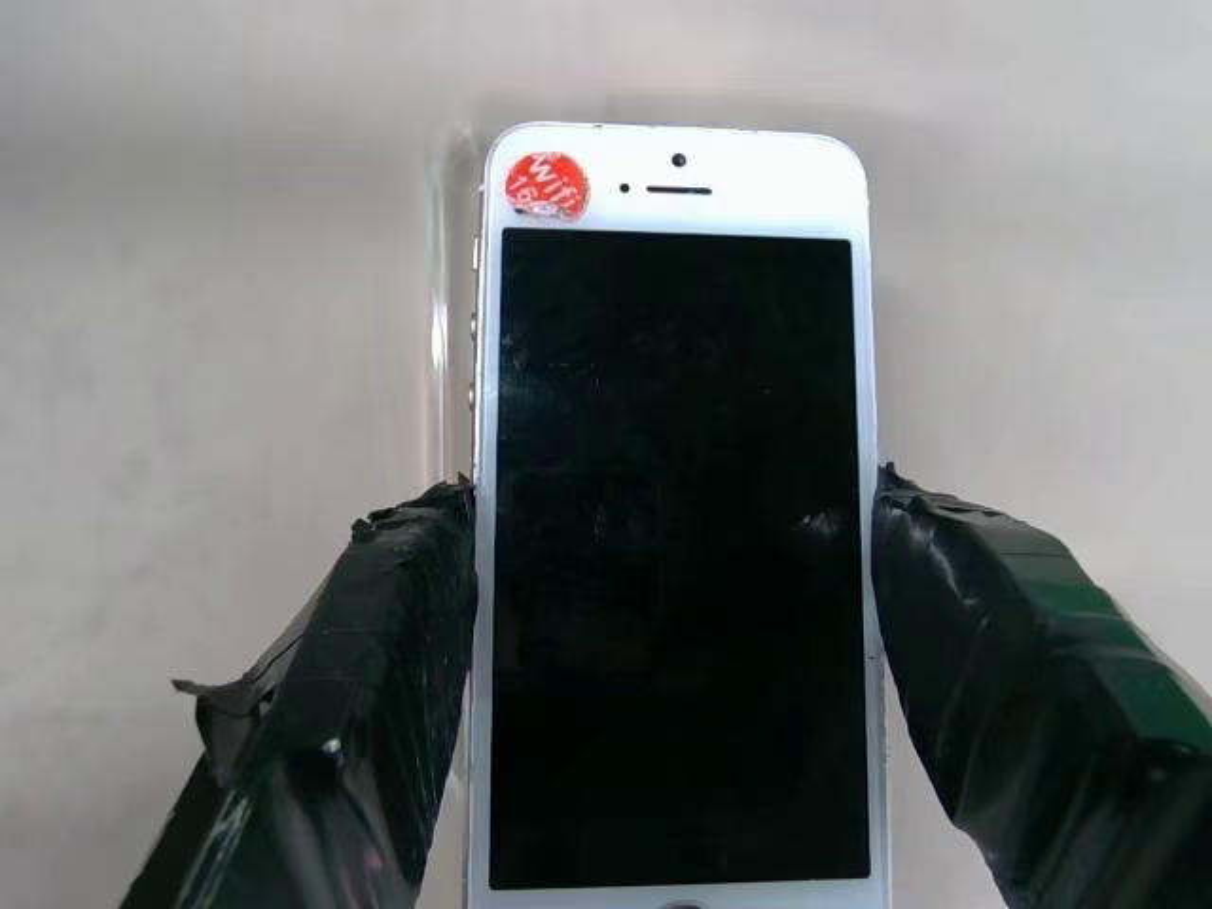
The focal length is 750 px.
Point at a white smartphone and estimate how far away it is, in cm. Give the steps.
Position in the image: (673, 533)
Endpoints: (478, 516), (872, 516)
Size in pixels = 872 − 478 = 394 px
Physical size ≈ 5.2 cm
Depth = focal length × physical size / size in pixels = 750 × 5.2 / 394 = 9.9 cm
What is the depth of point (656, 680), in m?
0.095
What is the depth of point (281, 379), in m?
0.117
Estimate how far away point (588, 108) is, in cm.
12.6
